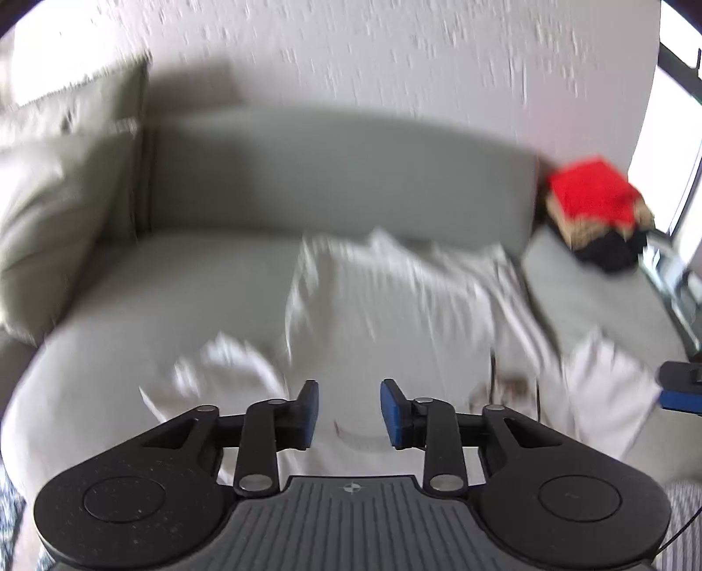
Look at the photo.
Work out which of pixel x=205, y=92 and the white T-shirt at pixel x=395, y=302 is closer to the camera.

white T-shirt at pixel x=395, y=302

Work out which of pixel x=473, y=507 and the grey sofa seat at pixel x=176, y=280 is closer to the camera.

pixel x=473, y=507

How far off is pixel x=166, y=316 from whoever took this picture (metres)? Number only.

0.406

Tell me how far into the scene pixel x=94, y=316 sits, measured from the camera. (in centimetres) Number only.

39.0

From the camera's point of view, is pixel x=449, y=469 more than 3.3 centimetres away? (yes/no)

yes

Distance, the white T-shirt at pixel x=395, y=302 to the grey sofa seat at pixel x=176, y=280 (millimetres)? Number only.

349

